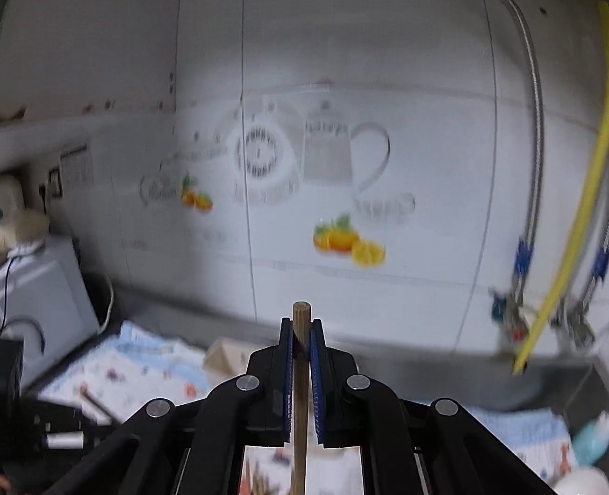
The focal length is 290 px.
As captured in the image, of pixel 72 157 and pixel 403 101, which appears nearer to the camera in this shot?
pixel 403 101

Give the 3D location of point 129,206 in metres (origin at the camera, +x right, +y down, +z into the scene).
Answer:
(-0.343, -0.083, 0.488)

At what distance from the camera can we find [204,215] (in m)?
0.44

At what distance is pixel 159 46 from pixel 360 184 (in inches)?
14.46

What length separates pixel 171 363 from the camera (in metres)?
0.50

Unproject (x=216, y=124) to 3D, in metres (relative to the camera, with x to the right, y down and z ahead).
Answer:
(-0.127, -0.180, 0.377)

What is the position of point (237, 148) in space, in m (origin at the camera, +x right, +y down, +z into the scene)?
(-0.094, -0.140, 0.382)

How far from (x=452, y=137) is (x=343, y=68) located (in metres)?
0.15

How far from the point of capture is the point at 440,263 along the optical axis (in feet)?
1.15

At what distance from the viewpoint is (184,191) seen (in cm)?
43.3

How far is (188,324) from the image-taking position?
1.643 ft

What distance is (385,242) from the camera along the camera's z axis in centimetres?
36.4

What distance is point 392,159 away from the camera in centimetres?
32.5

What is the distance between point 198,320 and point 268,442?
1.532 feet

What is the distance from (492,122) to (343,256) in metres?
0.27

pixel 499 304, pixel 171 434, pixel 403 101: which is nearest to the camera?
pixel 171 434

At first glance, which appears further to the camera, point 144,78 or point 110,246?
point 110,246

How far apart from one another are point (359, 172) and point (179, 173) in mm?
284

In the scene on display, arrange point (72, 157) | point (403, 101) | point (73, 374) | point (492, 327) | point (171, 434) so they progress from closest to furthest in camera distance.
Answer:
1. point (171, 434)
2. point (403, 101)
3. point (492, 327)
4. point (73, 374)
5. point (72, 157)

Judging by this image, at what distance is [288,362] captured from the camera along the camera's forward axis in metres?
0.09

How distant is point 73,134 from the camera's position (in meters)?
0.39

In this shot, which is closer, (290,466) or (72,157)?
(290,466)

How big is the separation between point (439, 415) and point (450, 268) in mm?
326
